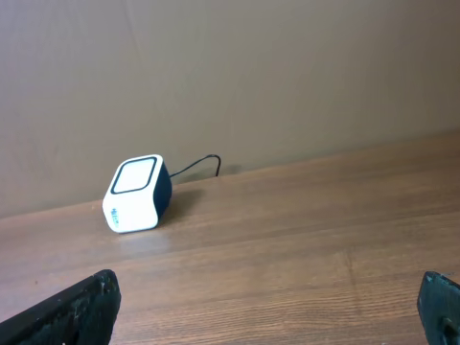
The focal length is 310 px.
Q: Looking at the picture, what's the actual width of the scanner? Give it in centimeters.
A: 11.2 centimetres.
Q: Please tell me the depth of the scanner as seen from the camera. Give it in centimeters.
A: 49.7 centimetres.
